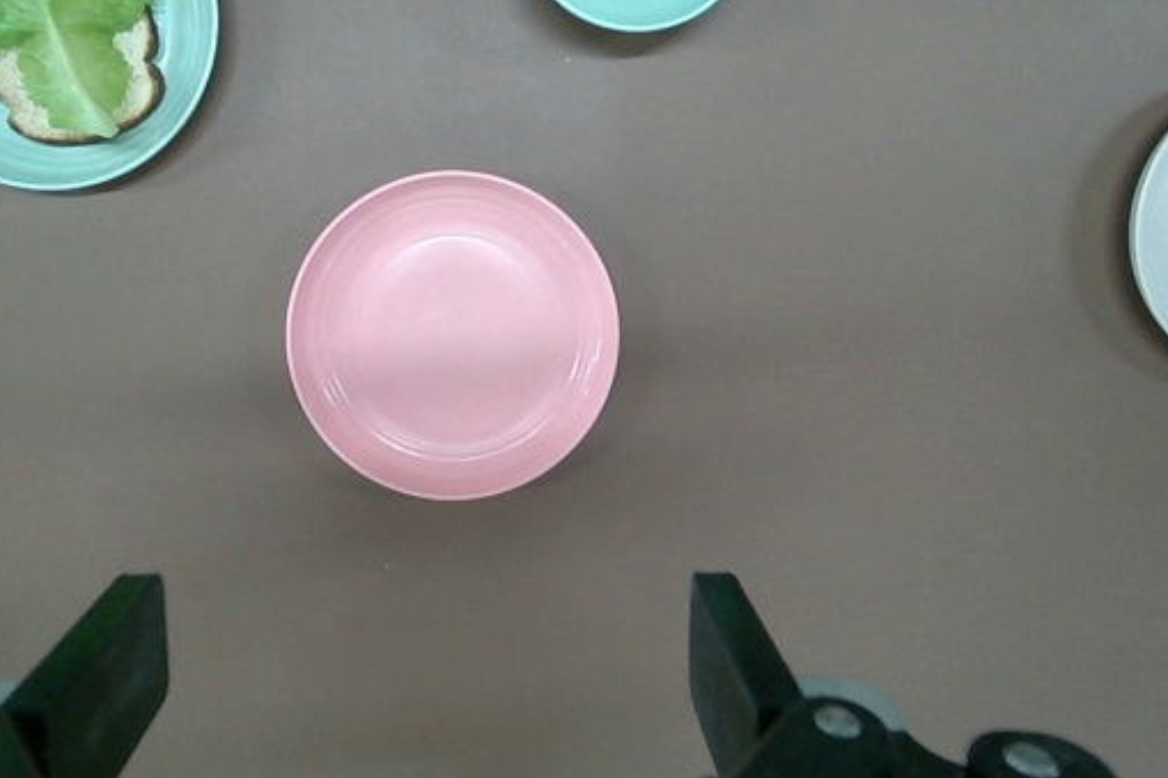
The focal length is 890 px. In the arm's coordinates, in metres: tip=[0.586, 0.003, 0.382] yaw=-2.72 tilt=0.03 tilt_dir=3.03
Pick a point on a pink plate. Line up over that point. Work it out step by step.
Pink plate: pixel (450, 317)
Where the gripper would land: (455, 295)
Error right in the picture ~ -0.003 m
Error up in the picture ~ -0.015 m
Picture right, in the arm's axes = (cos(yaw), sin(yaw)) = (cos(-2.72), sin(-2.72)) = (-0.912, -0.409)
Picture up, in the arm's axes = (-sin(yaw), cos(yaw)) = (0.409, -0.912)
Move = error right * picture right + error up * picture up = -0.003 * (-0.912, -0.409) + (-0.015) * (0.409, -0.912) = (-0.003, 0.015) m
New position = tip + move = (0.586, 0.003) + (-0.003, 0.015) = (0.583, 0.018) m
Distance to move = sqrt((-0.003)**2 + 0.015**2) = 0.015 m
Lined up before moving (within 0.02 m)? 0.015 < 0.02, so yes
